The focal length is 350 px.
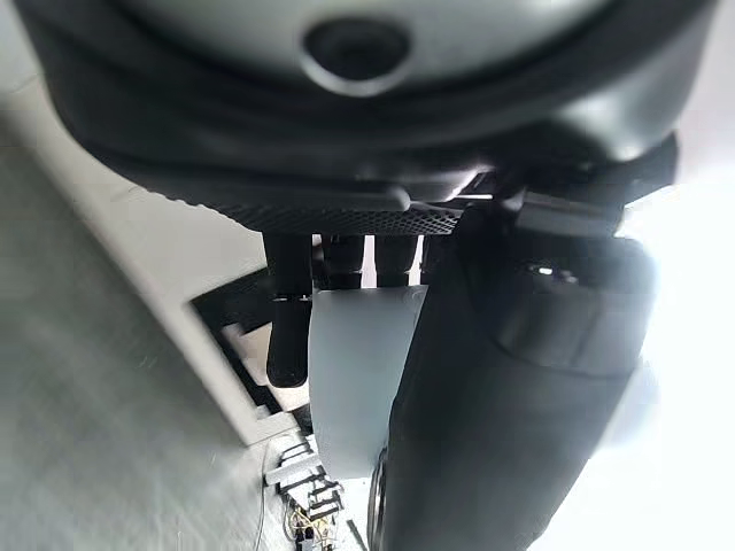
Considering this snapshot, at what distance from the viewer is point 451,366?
7.3cm

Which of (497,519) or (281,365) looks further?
(281,365)

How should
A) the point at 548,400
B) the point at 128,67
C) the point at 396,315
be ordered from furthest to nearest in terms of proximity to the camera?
the point at 396,315
the point at 548,400
the point at 128,67

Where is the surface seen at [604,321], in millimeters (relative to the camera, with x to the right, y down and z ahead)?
(38, 5, 60)

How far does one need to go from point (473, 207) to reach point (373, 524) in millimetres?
105

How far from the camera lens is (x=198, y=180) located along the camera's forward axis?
0.187 feet

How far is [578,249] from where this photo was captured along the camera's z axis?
2.39 inches

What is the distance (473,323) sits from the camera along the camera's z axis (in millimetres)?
68

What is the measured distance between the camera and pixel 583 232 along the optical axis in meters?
0.061

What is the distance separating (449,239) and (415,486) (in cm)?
5.9

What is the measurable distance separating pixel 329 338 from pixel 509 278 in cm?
7.9

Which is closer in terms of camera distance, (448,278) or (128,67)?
(128,67)

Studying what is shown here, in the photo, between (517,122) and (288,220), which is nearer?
(517,122)

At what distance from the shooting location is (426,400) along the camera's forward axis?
79 mm

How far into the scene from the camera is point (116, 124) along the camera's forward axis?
0.049 meters

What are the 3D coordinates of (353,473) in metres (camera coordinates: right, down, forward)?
(-0.011, 0.064, 0.121)

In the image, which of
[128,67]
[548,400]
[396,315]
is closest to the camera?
[128,67]

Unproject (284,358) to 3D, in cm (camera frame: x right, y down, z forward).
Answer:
(-4.1, 2.8, 14.3)

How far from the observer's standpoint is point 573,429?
71mm

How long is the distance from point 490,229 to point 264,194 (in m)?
0.042

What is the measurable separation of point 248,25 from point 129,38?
0.015 metres

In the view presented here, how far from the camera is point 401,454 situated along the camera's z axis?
0.285ft
